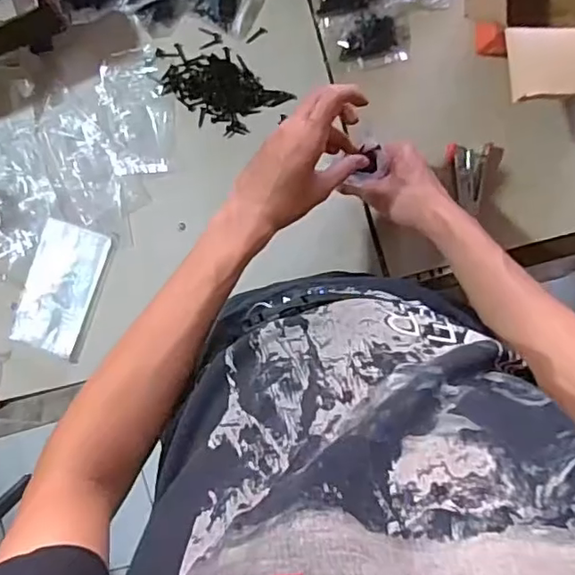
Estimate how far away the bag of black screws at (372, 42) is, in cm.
62.2
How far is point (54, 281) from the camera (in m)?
0.664
